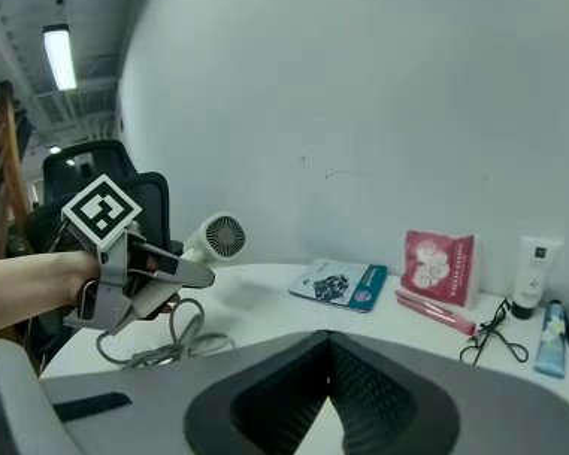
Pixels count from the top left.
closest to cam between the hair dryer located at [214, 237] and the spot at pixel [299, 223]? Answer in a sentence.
The hair dryer located at [214, 237] and the spot at pixel [299, 223] differ in depth, and the closer of them is the hair dryer located at [214, 237].
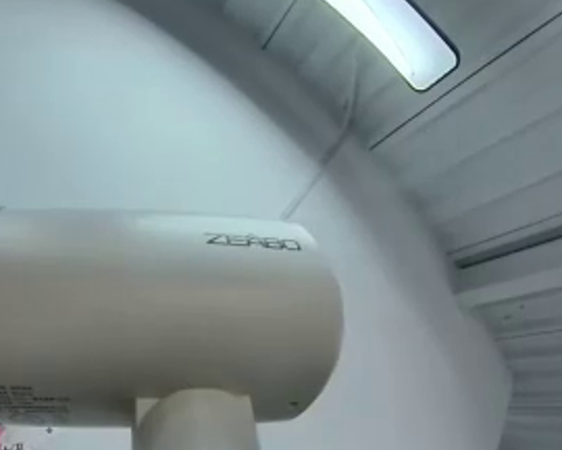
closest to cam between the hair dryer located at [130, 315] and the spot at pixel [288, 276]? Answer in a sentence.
The hair dryer located at [130, 315] and the spot at pixel [288, 276] differ in depth, and the closer of them is the hair dryer located at [130, 315].
